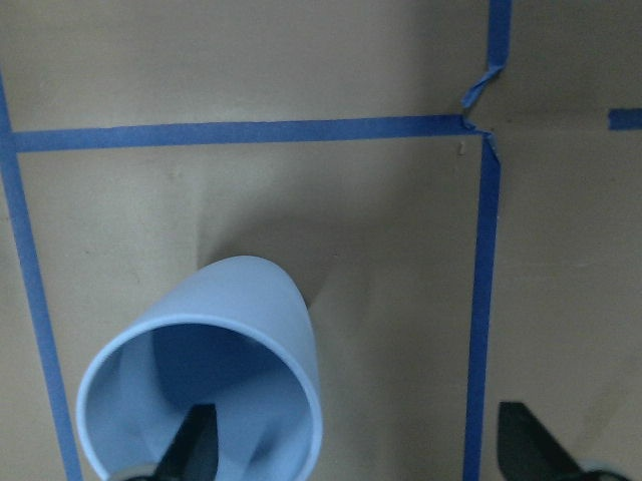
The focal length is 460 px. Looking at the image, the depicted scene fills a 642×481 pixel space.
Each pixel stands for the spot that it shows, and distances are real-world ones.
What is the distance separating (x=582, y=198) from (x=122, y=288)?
242 millimetres

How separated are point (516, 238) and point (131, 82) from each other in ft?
0.671

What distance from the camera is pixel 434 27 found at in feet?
0.697

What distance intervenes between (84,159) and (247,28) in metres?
0.102

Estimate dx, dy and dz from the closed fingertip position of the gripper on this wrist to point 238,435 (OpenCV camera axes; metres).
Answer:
(-0.049, 0.025, 0.038)

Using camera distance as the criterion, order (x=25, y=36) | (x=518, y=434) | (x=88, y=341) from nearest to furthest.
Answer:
(x=518, y=434) < (x=25, y=36) < (x=88, y=341)

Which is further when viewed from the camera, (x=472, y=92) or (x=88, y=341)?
(x=88, y=341)

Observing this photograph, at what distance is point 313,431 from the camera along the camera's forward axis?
0.154 meters

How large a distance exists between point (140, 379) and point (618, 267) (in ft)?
0.782

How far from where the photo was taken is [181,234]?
0.785 feet

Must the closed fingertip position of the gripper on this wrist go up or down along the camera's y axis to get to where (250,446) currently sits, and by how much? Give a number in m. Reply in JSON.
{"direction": "down", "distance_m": 0.027}

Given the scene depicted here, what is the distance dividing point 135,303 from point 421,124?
0.576 feet

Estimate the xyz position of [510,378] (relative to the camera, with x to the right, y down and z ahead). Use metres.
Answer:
(0.104, 0.078, 0.261)

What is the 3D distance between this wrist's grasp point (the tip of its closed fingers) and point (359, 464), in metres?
0.140

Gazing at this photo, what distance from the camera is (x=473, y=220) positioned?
0.236 meters

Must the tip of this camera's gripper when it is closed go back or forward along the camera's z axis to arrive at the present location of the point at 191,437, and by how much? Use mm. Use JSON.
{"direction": "back", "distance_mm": 37}

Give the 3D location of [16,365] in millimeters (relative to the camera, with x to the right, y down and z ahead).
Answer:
(-174, 71, 260)

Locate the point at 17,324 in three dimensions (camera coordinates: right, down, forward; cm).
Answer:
(-16.9, 4.6, 25.3)

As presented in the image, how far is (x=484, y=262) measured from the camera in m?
0.242

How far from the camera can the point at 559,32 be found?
21.3cm

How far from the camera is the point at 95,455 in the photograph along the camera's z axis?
153mm

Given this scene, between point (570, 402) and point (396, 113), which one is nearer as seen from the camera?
point (396, 113)

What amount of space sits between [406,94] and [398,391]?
6.33 inches

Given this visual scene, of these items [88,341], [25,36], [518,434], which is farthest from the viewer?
[88,341]

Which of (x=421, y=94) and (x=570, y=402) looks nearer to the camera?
(x=421, y=94)

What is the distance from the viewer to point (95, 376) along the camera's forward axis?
0.485 ft

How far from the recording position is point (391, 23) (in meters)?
0.212
